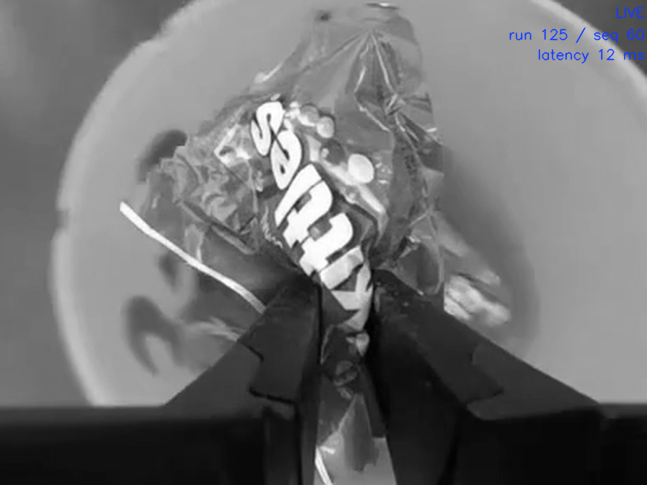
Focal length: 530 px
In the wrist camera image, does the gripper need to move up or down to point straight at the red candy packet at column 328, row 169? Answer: up
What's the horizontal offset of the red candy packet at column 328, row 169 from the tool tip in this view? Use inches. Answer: left 0.1
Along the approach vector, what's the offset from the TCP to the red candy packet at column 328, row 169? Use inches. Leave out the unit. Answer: 0.2
